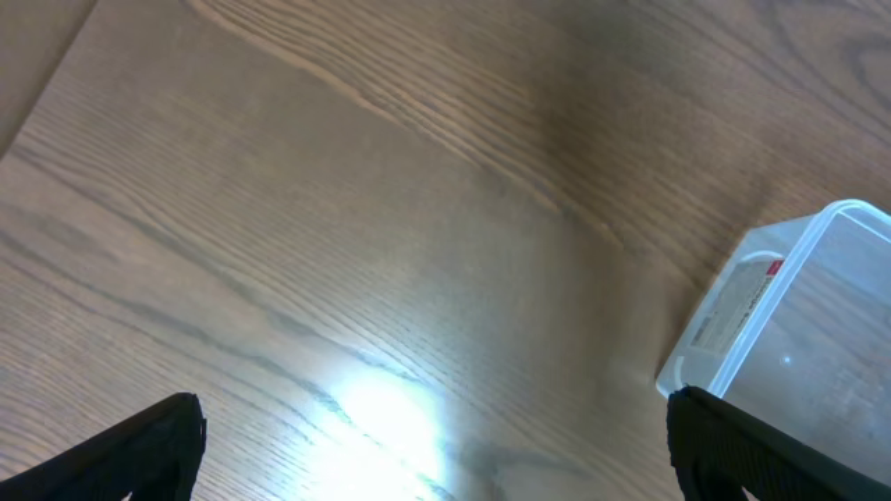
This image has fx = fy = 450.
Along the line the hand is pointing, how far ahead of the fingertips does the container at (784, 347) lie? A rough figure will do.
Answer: 235 mm
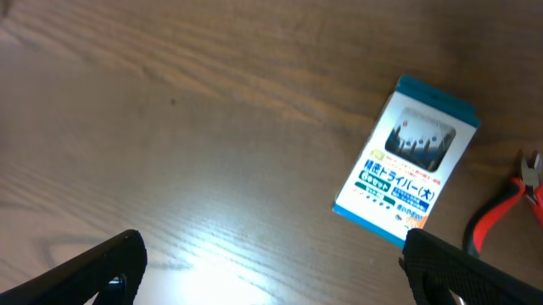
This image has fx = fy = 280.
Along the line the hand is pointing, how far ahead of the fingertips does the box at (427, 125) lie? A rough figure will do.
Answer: 160 mm
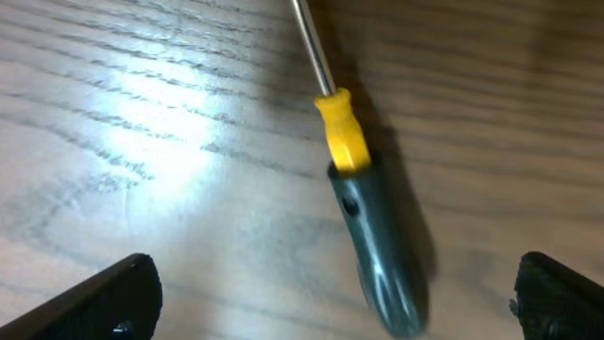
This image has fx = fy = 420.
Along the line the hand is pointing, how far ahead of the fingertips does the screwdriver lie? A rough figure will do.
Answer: 36 mm
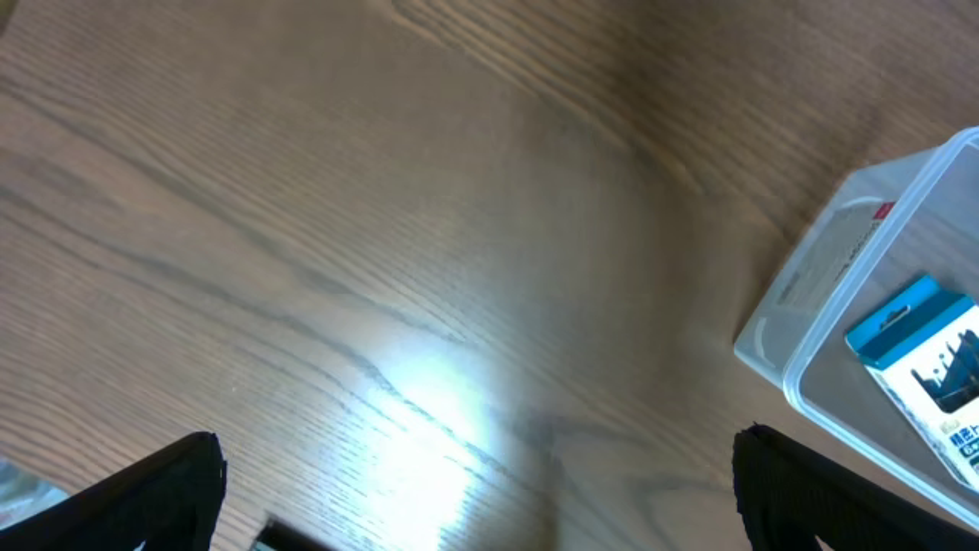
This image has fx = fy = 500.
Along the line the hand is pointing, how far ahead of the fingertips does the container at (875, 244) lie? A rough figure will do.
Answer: 178 mm
